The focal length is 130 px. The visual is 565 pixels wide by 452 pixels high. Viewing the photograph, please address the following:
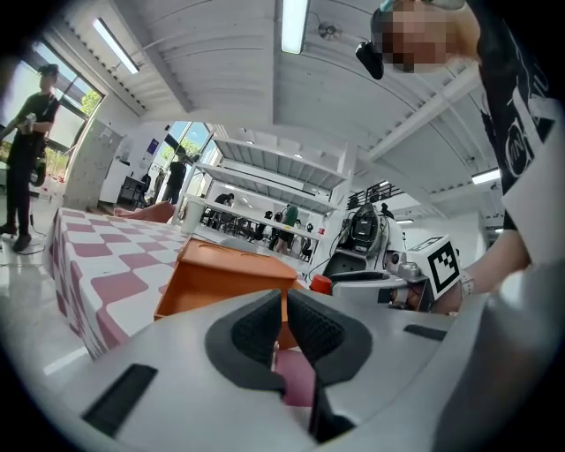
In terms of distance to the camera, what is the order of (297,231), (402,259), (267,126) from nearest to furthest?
(402,259)
(297,231)
(267,126)

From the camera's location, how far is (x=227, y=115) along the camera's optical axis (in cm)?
204.5

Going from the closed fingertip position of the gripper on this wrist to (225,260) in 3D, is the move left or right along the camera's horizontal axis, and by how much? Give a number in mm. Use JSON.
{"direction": "left", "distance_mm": 123}

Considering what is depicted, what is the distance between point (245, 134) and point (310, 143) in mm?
5872

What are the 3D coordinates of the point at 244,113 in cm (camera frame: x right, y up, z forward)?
(-73.4, 214.9, 203.8)

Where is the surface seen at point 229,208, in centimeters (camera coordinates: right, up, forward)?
(-62.2, 19.9, 147.6)

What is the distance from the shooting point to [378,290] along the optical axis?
0.428 ft

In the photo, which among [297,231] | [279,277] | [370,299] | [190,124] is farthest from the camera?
[190,124]

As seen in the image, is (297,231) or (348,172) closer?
(297,231)

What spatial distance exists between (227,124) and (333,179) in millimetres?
2270

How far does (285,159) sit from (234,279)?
1705 mm

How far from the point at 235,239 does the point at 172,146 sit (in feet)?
18.333

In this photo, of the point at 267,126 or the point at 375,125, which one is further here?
the point at 267,126

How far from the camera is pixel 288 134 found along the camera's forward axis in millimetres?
2152

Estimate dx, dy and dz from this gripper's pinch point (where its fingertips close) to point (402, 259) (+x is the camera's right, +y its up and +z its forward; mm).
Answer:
(179, 0, 53)

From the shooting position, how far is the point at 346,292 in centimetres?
14.8

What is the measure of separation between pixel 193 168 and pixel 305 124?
1.999m

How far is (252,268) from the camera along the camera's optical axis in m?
0.261

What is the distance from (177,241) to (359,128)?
8.834 ft

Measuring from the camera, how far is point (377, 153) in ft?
6.071

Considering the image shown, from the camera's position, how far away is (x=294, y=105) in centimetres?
170.3

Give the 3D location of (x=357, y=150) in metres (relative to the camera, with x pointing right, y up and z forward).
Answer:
(1.428, 1.434, 2.130)

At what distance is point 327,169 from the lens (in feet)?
5.182

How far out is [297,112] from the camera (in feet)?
6.004

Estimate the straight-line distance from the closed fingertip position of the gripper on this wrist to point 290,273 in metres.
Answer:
0.212

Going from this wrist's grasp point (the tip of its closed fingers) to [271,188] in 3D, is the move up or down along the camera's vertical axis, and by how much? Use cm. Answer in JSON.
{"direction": "up", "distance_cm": 53.6}

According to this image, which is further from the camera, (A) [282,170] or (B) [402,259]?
(A) [282,170]
